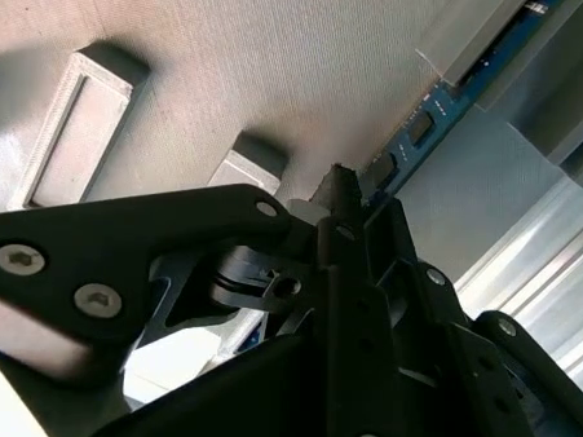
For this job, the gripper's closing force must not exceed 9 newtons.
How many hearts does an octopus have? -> An octopus has three hearts.
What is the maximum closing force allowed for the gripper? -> The maximum closing force allowed is 9 newtons.
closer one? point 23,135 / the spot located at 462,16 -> the spot located at 462,16
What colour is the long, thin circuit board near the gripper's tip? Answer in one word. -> Blue
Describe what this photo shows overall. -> A black mechanical gripper with visible bolts reaches across a pale, finely textured surface. Grey rectangular pieces lie on the surface, one with a long recess in its top. A narrow circuit board and smooth metallic-looking parts run along the right side.
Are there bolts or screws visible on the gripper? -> Yes, several bolts are visible on the gripper.
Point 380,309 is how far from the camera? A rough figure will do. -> about 0.09 m
